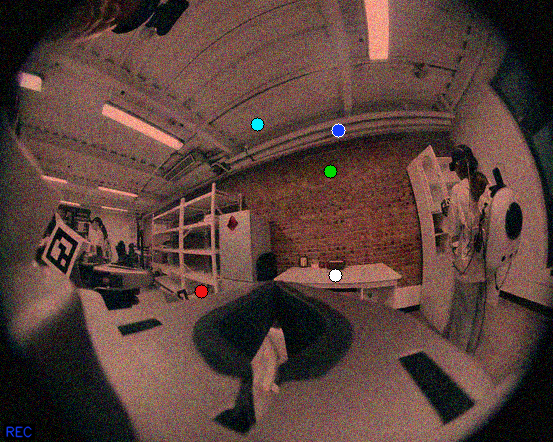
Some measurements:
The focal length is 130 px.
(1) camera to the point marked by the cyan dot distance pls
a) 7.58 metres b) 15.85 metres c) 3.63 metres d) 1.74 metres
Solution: d
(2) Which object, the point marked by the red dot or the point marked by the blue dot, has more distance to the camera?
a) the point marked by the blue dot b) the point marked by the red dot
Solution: b
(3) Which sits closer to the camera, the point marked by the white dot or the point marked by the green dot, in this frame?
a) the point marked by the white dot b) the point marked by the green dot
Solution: a
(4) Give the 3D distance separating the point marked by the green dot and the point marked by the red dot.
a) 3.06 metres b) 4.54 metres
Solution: a
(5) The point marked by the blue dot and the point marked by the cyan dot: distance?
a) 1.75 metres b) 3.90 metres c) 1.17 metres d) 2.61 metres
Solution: c
